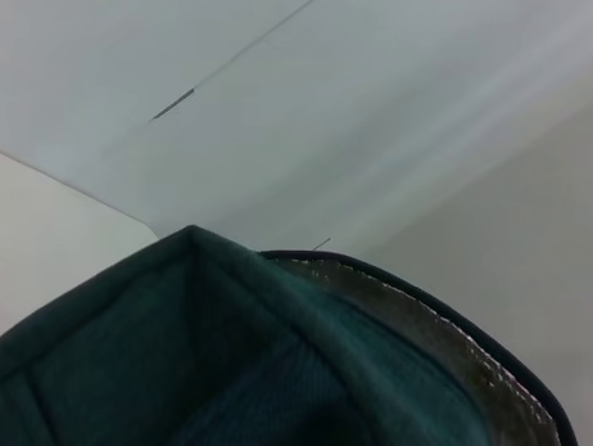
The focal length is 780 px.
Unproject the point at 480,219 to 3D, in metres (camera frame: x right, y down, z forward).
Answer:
(0.402, -0.009, 1.743)

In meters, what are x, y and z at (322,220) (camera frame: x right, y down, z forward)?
(0.043, -0.004, 1.293)

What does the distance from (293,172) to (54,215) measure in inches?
16.91

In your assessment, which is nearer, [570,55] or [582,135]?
[570,55]

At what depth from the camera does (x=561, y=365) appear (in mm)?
1702

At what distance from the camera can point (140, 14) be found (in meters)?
0.557

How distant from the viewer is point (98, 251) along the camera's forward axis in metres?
0.683

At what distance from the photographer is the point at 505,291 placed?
1.723m

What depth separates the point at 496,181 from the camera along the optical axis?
1746 mm

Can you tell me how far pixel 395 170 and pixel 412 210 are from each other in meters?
0.350

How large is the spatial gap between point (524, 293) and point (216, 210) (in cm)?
96.1

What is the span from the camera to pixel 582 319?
67.06 inches

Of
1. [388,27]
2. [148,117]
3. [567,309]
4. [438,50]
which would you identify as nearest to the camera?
[148,117]

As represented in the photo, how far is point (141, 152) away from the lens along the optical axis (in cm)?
73.3

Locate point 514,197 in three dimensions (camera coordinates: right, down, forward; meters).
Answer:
(0.472, -0.056, 1.739)

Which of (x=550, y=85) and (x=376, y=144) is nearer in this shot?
(x=376, y=144)

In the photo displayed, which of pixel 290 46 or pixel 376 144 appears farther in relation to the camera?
pixel 376 144

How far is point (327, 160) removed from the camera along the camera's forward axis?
1054 millimetres

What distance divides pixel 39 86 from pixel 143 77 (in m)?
0.093

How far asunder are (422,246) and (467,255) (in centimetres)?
9.7

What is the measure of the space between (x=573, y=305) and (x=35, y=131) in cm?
137.6

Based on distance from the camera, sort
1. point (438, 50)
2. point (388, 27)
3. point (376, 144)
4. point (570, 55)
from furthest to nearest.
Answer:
point (570, 55) > point (376, 144) > point (438, 50) > point (388, 27)

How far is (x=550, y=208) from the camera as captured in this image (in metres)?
1.727
